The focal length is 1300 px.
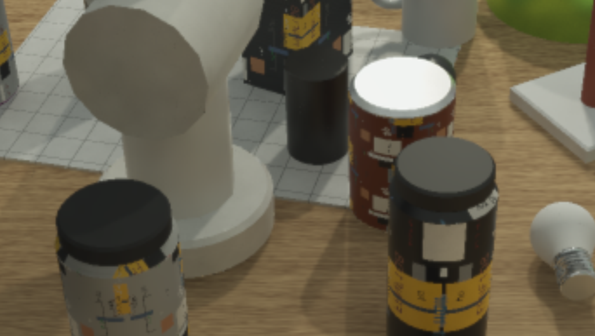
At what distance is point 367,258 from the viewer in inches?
36.91

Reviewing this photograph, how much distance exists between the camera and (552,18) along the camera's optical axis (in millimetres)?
1151

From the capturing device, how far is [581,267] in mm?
875

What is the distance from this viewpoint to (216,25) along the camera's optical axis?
83.1 centimetres

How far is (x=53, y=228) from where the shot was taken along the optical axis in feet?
3.197

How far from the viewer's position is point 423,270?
79.5 cm

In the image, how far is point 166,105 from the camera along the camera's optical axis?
2.743 feet

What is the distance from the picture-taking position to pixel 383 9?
47.99 inches

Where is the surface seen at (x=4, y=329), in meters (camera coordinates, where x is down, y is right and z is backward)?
(0.113, -0.204, -0.887)

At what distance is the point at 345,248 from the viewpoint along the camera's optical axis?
94.7cm
